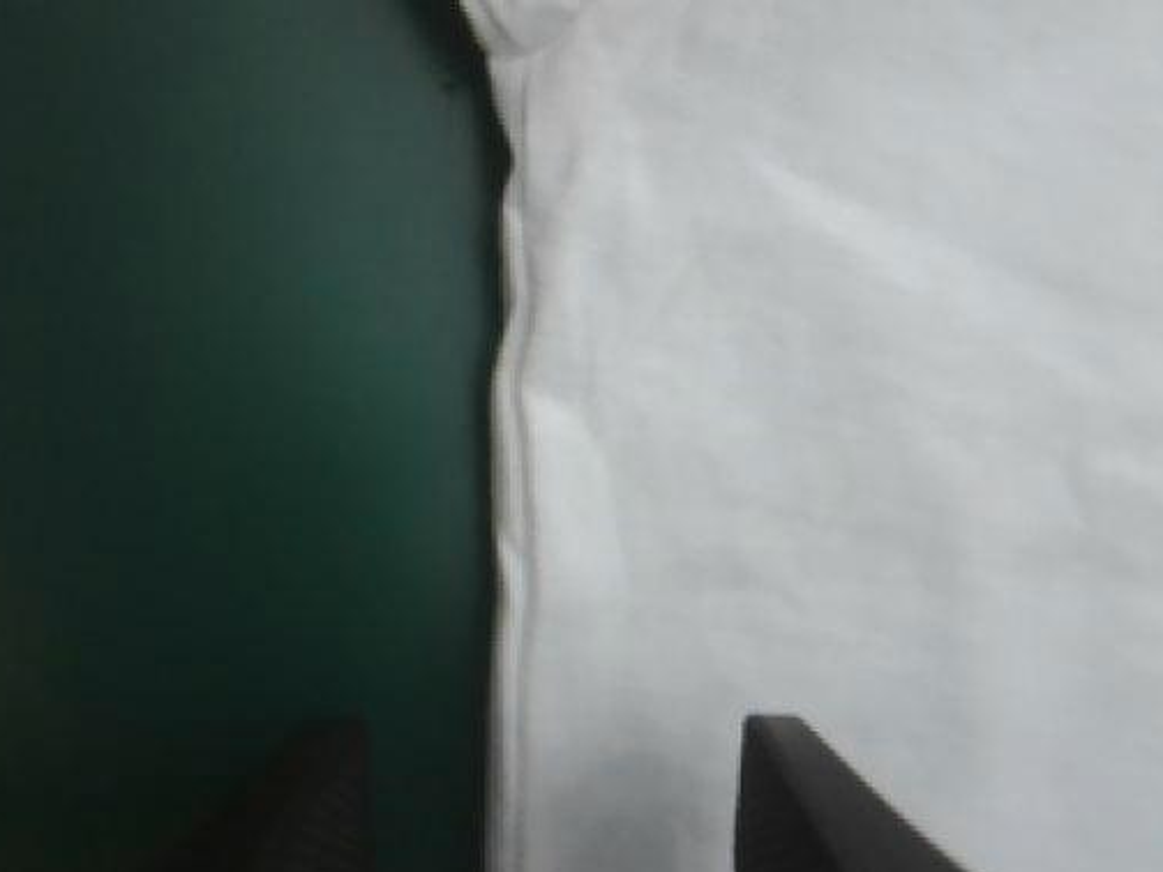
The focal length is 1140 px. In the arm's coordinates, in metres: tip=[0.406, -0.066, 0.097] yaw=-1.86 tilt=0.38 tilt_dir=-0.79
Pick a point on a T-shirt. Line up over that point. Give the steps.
T-shirt: at (908, 416)
Where the gripper would land: (545, 765)
Error right in the picture ≈ 0.047 m
Error up in the picture ≈ 0.040 m
Picture right, in the arm's axes = (cos(yaw), sin(yaw)) = (cos(-1.86), sin(-1.86)) = (-0.285, -0.958)
Picture up, in the arm's axes = (-sin(yaw), cos(yaw)) = (0.958, -0.285)
Move = error right · picture right + error up · picture up = 0.047 · (-0.285, -0.958) + 0.040 · (0.958, -0.285) = (0.025, -0.056) m
Target = tip + move = (0.406, -0.066) + (0.025, -0.056) = (0.431, -0.122) m
Distance to move = √(0.025² + (-0.056)²) = 0.061 m
Lined up to begin with (within 0.02 m)? 0.061 ≥ 0.02, so no
